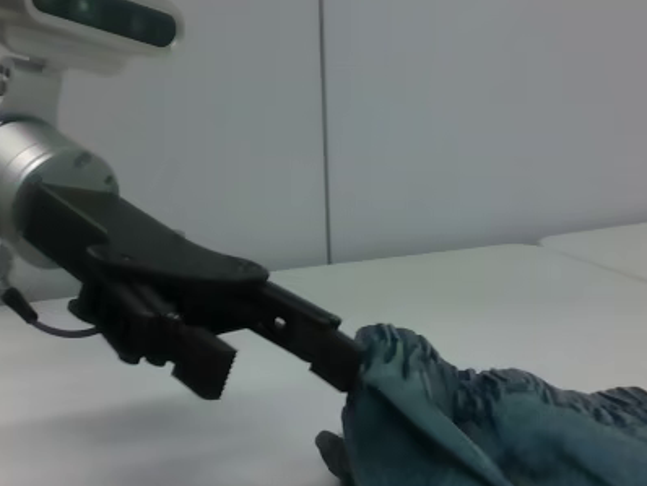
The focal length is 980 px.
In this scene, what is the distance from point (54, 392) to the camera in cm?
58.3

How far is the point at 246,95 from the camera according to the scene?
832mm

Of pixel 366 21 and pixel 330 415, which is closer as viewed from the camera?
pixel 330 415

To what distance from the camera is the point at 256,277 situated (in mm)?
425

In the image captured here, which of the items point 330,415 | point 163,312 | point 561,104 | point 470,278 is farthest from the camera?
point 561,104

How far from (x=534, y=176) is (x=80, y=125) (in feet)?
1.400

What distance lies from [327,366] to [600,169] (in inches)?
24.33

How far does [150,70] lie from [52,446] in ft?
1.251

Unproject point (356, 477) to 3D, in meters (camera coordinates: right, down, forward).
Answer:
(0.013, 0.095, 0.402)

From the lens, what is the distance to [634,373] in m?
0.601

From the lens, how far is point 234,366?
0.619 meters

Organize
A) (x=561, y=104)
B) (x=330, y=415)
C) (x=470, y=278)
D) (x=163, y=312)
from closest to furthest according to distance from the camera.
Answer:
(x=163, y=312)
(x=330, y=415)
(x=470, y=278)
(x=561, y=104)

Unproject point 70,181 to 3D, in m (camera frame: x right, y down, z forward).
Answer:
(-0.120, -0.029, 0.462)

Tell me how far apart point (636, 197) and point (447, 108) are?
0.745 ft

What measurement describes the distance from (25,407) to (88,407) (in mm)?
37

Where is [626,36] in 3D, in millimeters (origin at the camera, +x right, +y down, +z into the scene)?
(283, -194, 951)

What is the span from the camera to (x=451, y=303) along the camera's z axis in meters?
0.744

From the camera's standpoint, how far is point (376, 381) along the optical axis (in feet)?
1.334

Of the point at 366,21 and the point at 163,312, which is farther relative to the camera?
the point at 366,21

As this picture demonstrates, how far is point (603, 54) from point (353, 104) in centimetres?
25.4

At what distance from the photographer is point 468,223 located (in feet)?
3.054

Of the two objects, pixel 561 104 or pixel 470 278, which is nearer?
pixel 470 278

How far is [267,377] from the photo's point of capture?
1.967 feet
